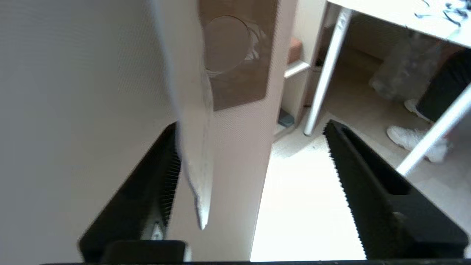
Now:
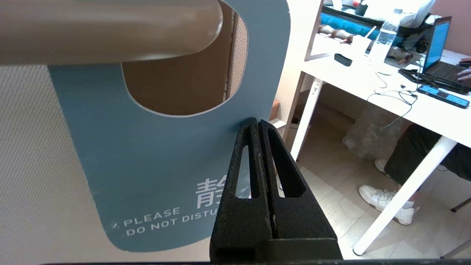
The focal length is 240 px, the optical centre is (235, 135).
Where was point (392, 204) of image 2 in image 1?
[423, 142]
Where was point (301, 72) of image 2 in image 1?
[326, 2]
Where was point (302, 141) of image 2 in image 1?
[326, 83]
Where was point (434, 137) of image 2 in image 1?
out of view
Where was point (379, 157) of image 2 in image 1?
[409, 97]
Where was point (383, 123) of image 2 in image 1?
[417, 58]
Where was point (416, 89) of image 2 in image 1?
[465, 6]
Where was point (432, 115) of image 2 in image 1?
out of view
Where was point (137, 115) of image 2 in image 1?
out of view
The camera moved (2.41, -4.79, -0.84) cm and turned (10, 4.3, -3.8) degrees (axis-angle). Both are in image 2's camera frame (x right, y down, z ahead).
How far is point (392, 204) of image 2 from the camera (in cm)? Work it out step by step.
Same point in image 1: (423, 142)
Lens distortion: small
With the camera's turn undone = (423, 142) rotated by (-10, -4.3, 3.8) degrees = (397, 195)
Shift in y = 195 - 204 = -9 px, too small to triangulate
Depth by eye: about 88.6 cm
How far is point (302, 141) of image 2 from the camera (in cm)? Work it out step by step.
Same point in image 1: (326, 83)
Lens distortion: small
With the camera's turn undone = (326, 83) rotated by (-10, -4.3, 3.8) degrees = (306, 132)
Shift in y = 132 - 141 = -9 px, too small to triangulate
Depth by eye: about 113.3 cm
